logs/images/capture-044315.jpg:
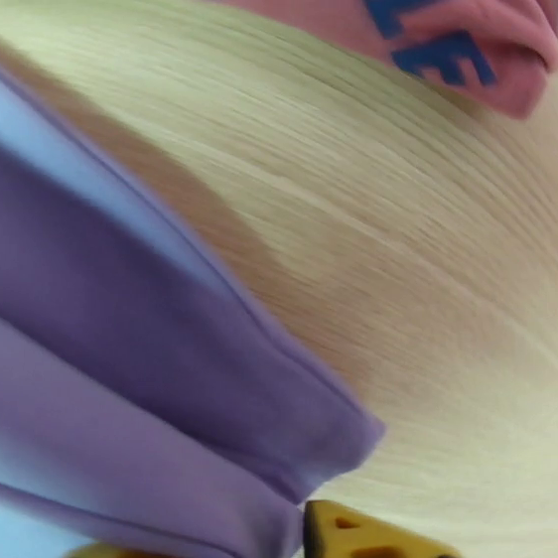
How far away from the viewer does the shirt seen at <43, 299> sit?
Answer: around 9 centimetres
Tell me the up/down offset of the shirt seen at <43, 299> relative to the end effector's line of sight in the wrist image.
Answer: up by 4 centimetres
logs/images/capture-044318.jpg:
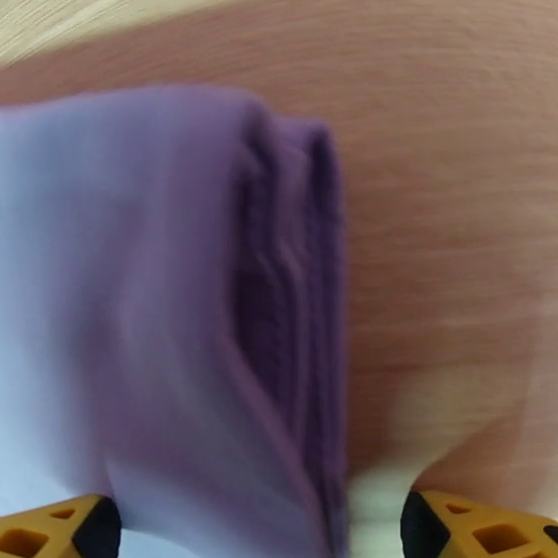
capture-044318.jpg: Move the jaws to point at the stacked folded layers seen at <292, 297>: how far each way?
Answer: right by 0 centimetres / up by 5 centimetres
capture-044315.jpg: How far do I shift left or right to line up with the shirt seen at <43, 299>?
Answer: left by 5 centimetres
